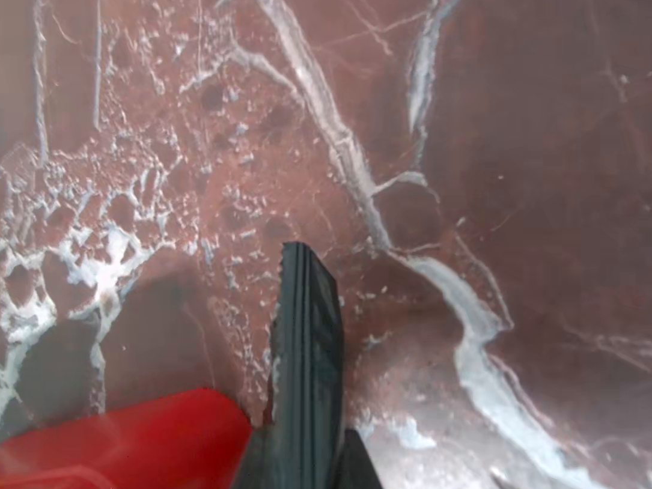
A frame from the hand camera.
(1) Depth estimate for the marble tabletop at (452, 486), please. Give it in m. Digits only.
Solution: 0.127
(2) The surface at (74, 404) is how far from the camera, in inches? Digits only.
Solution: 7.7
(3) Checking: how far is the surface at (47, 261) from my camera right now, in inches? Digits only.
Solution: 7.7
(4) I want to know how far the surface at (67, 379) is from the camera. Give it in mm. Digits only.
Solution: 197
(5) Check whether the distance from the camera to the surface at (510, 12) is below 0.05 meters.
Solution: nope
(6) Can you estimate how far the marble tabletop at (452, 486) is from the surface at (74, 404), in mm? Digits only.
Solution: 175
